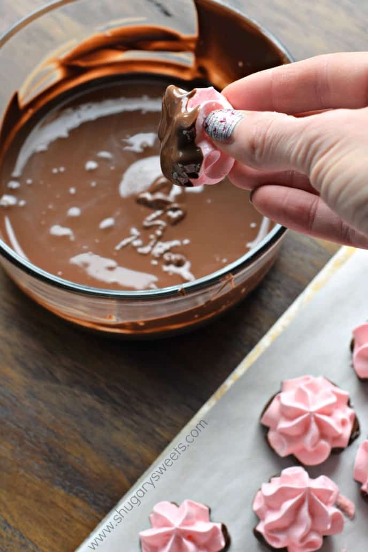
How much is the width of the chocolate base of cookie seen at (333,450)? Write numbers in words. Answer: four centimetres
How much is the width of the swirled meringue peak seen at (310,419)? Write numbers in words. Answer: four centimetres
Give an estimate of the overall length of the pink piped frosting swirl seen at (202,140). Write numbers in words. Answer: four centimetres
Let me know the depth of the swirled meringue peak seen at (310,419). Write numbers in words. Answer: thirty-nine centimetres
